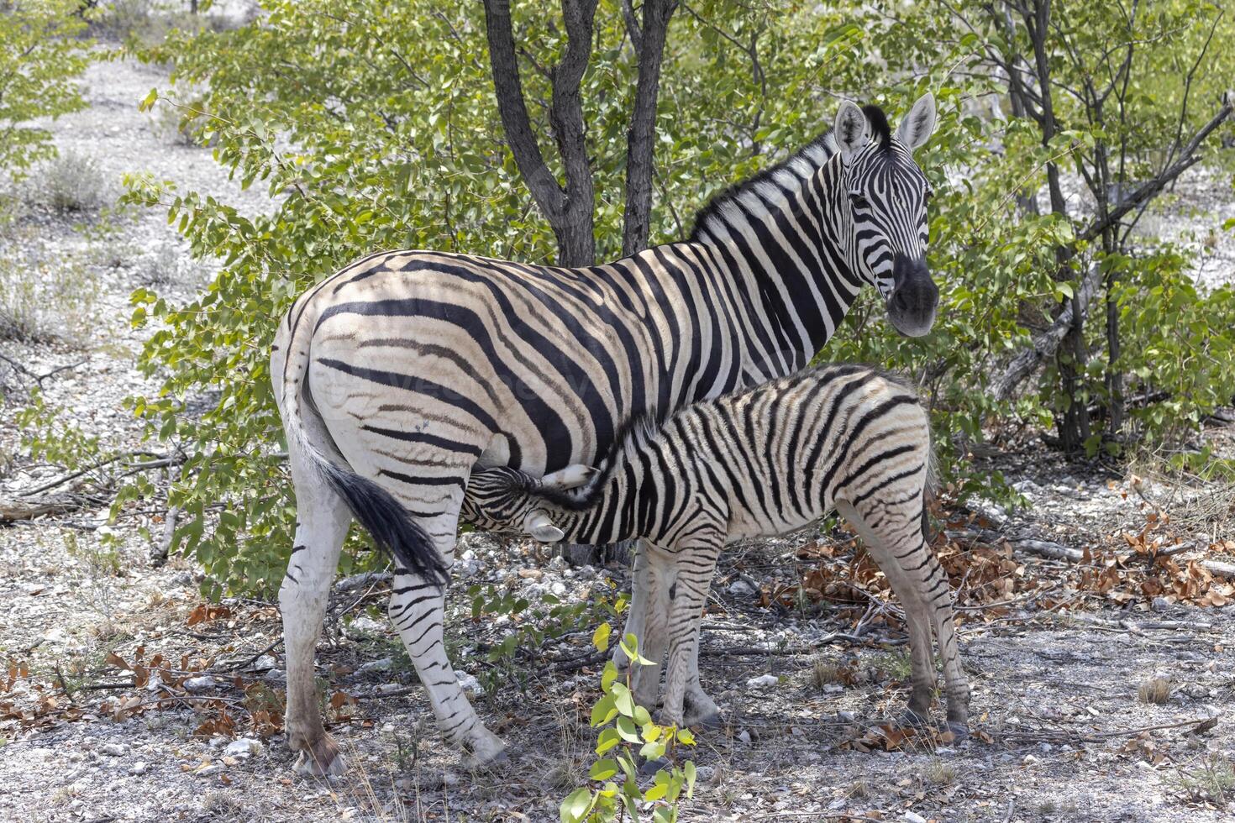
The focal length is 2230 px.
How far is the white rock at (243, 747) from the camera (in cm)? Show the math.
Endpoints: (223, 754), (262, 742)
True span ≈ 18.6 cm
Span in the image = √((262 − 223)² + (754 − 742)²) = 41 px
Distance from the camera = focal length × true span / span in the image = 2230 × 18.6 / 41 = 1011.7 cm
